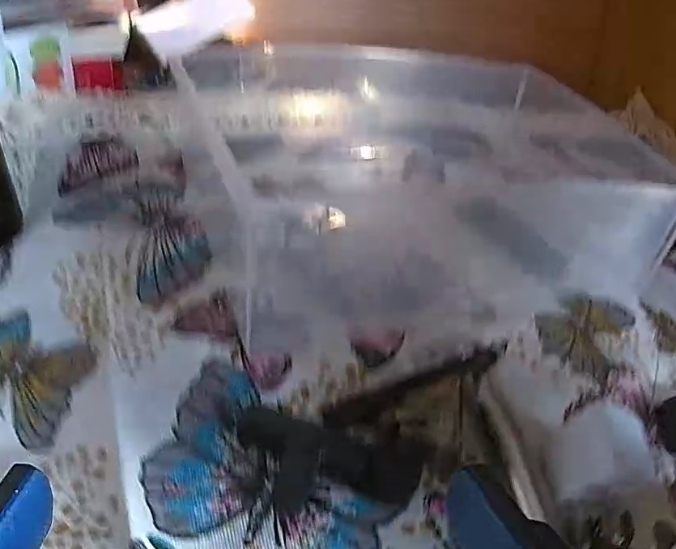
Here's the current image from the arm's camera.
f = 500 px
Can you tell how far point 538,513 is from the camera, in m? Return JSON.
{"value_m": 0.152}
Please estimate how far point 621,474 lies from point 482,78. [m] Return JSON.
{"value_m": 0.274}
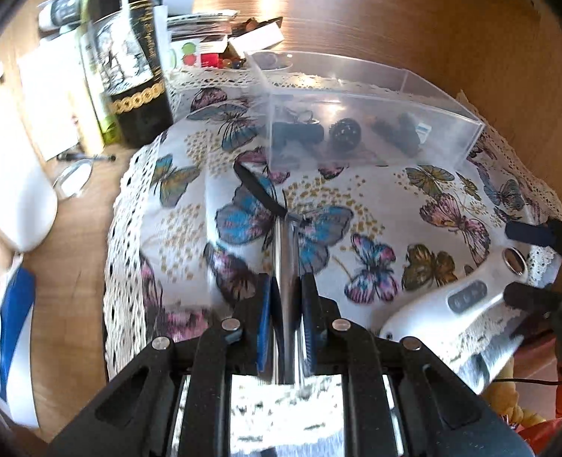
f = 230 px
Can you tell how far point 249,245 is from the camera, in m? Return JSON.
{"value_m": 0.143}
Please estimate how far point 249,245 lies from point 153,179. [m] Return JSON.
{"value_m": 0.109}
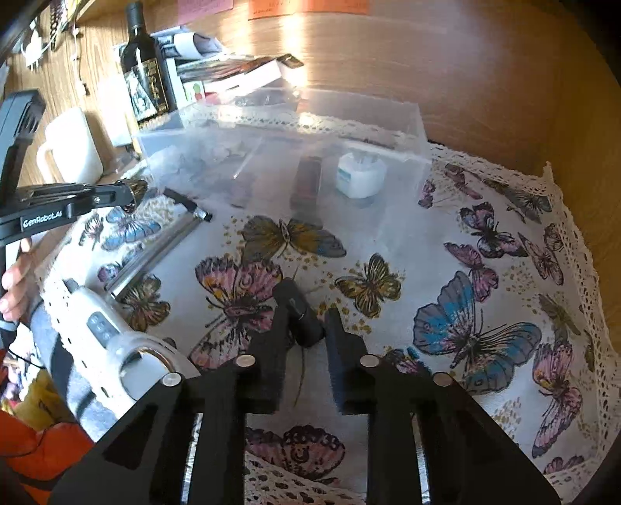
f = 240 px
Can you tell how far point 137,368 is from the camera, in m? Return JSON.
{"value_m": 0.081}
Please estimate how far point 321,224 lies from point 121,210. [m] Return JSON.
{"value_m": 0.223}
